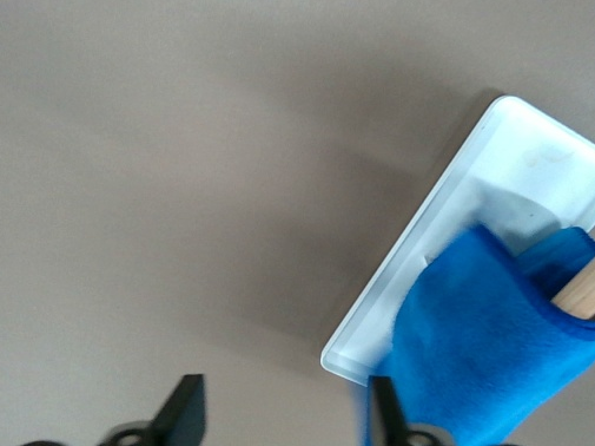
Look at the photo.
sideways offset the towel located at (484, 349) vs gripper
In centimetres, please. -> Right 9.2 cm.
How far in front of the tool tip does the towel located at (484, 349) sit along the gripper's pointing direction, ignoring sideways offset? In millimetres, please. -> Approx. 57 mm.
